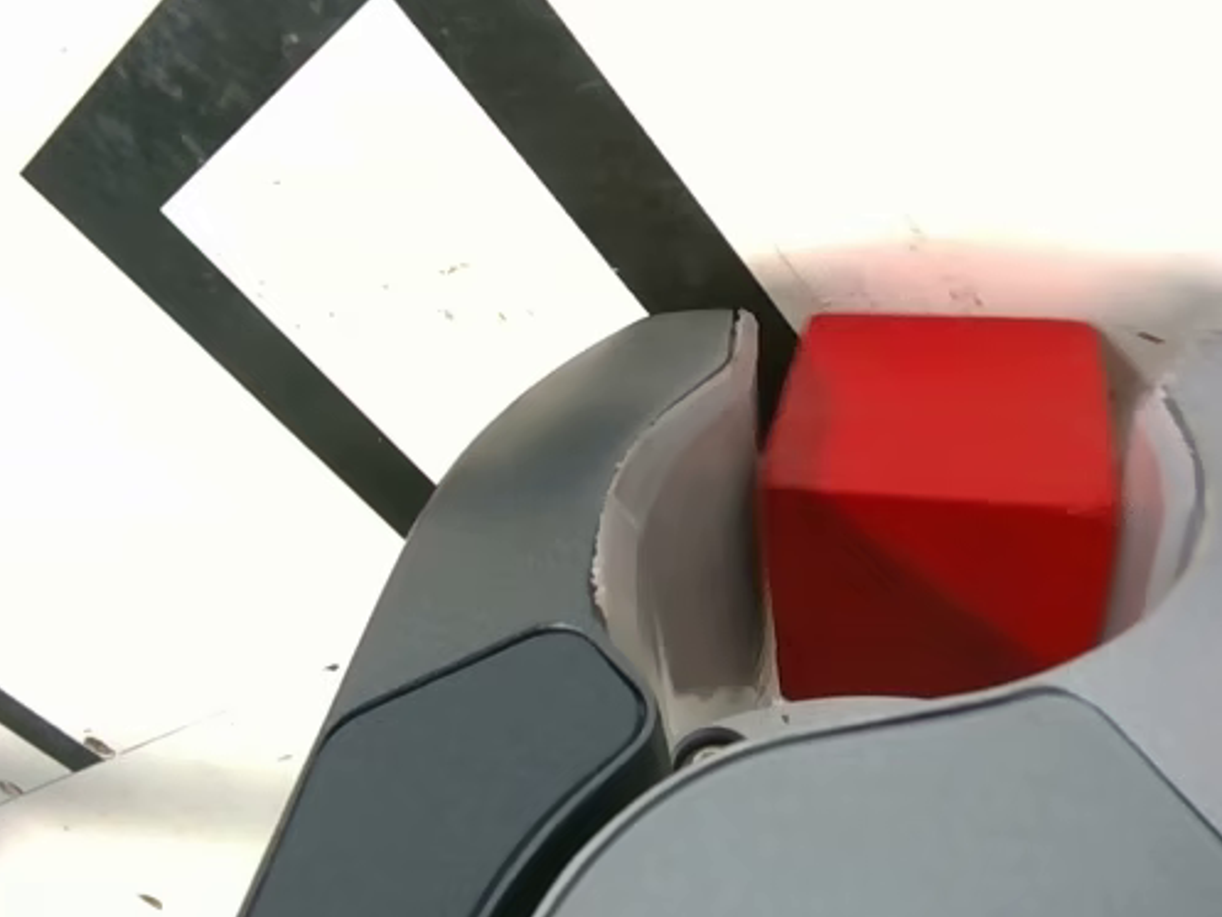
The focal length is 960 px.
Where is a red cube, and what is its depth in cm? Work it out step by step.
Pixel: (938, 500)
Edge pixels: (763, 505), (1119, 505)
Span in the image = 1119 - 763 = 356 px
Actual span ~ 3.8 cm
Distance = focal length * actual span / span in the image = 960 * 3.8 / 356 = 10.2 cm
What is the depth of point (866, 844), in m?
0.06
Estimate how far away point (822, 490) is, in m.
0.11
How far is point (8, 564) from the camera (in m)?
0.23
